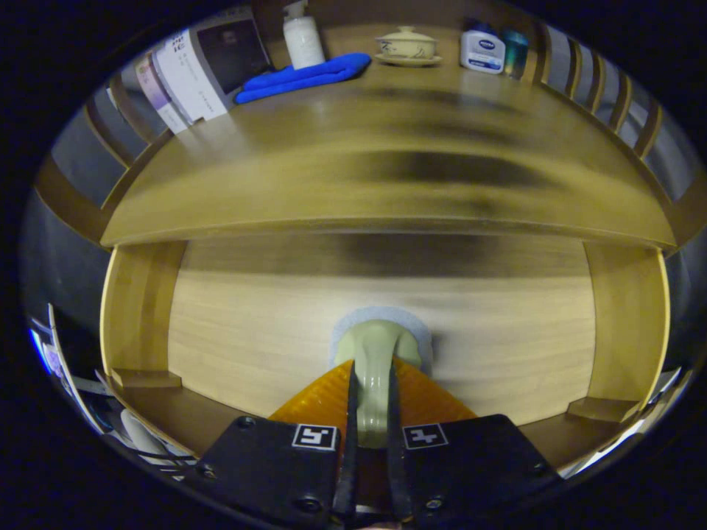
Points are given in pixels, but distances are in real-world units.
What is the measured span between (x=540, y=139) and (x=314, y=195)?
15.6cm

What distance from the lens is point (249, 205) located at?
10.3cm

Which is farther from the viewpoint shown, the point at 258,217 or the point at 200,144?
the point at 200,144

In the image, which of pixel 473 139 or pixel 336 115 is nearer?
pixel 473 139

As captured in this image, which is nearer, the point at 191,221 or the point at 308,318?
the point at 191,221

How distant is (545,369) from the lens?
0.447ft

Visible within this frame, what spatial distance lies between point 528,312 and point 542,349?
0.043 meters

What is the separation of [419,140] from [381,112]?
47 millimetres

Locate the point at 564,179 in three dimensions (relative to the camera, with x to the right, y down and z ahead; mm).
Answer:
(116, -57, 83)

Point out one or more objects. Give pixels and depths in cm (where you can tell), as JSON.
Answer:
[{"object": "small teal container", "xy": [516, 51]}, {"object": "blue label", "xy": [483, 49]}, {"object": "cabinet", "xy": [137, 309]}, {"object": "drawer knob", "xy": [375, 361]}, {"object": "counter", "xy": [339, 183], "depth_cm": 9.8}, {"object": "white pump bottle", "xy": [303, 37]}]

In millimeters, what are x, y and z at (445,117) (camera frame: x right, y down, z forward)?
(56, -110, 114)

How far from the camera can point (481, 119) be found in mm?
111

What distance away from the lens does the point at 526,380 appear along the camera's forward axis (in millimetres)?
138

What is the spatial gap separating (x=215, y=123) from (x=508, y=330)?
36.8cm

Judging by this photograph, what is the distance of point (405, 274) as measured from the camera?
198mm

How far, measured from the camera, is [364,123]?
0.119 m

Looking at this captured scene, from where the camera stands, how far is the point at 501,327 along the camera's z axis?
163mm

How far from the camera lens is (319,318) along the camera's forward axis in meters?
0.197
